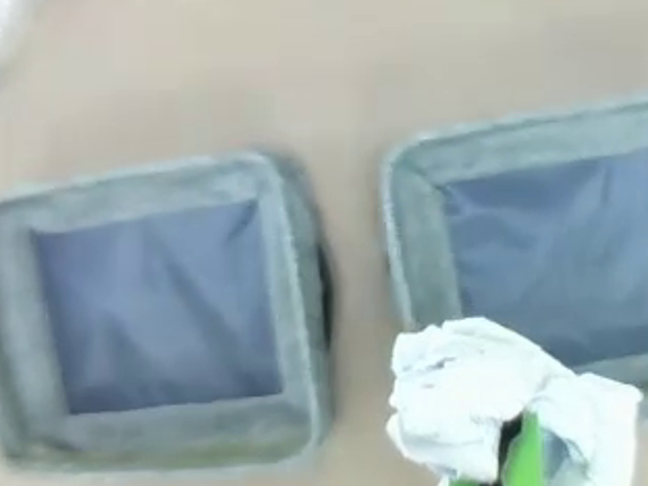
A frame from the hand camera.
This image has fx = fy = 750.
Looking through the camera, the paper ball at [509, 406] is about 13.4 cm away.
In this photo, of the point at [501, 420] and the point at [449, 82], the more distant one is the point at [449, 82].
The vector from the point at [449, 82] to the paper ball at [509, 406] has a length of 44.1 cm.
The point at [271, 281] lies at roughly 58.2 cm from the camera.
